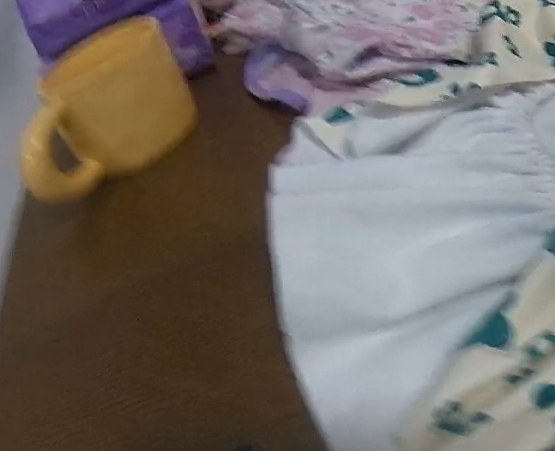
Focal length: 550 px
Prompt: Compare the depth of the yellow mug at (112, 113) and the dark wooden table at (142, 327). Which is farther?
Response: The yellow mug.

Prompt: What's the depth of the point at (260, 190) in this frame?
Response: Approx. 0.310 meters.

Prompt: Looking at this photo, what's the depth of the point at (207, 71)?
Response: Approx. 0.458 meters.

Prompt: Is the point at (210, 272) at less than 0.5 meters from the camera? Write 1 for yes and 0 for no.
Response: 1

